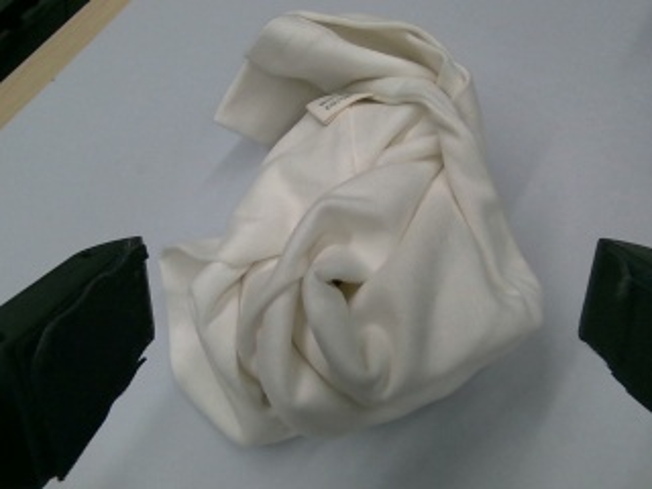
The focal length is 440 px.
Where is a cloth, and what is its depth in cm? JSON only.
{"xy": [359, 245], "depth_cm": 13.5}
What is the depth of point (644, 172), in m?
0.185
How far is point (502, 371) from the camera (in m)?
0.163
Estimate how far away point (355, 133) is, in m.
0.163
